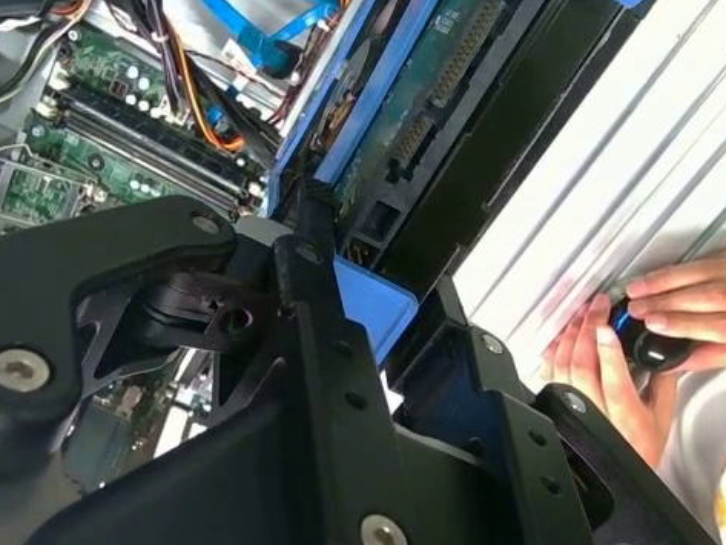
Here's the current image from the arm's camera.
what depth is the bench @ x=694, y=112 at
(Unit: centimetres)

roughly 44.7 centimetres

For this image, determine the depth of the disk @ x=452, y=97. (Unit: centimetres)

roughly 12.3 centimetres

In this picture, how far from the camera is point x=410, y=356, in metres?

roughly 0.135 metres

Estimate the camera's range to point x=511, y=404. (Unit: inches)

roughly 4.0 inches

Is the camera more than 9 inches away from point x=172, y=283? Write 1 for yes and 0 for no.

0

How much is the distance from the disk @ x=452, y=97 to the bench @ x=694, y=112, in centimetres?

roughly 39.9 centimetres

